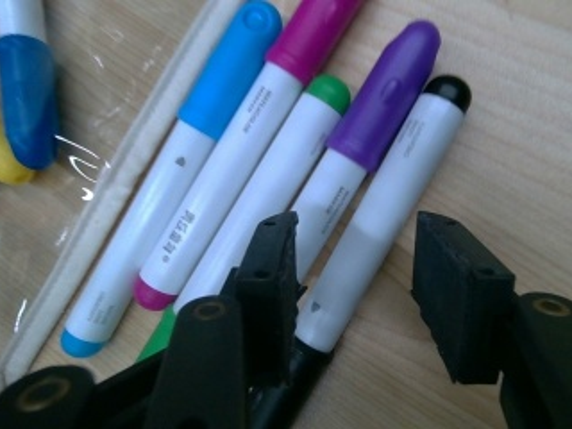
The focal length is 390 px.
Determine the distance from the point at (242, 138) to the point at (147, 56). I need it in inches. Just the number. 2.3
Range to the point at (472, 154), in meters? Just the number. 0.118
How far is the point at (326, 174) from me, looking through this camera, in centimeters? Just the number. 11.6
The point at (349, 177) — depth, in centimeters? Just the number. 11.5
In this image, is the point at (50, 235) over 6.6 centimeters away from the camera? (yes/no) Yes
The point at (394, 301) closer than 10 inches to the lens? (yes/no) Yes
